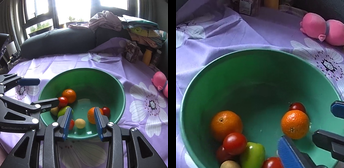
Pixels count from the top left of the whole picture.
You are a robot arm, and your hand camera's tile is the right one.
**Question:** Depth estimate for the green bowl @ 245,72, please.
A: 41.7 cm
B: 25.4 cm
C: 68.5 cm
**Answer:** B

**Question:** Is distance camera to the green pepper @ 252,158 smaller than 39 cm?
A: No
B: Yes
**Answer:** B

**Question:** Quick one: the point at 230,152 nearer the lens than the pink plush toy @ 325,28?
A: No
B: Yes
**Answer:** B

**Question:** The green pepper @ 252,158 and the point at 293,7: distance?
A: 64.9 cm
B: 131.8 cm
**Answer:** A

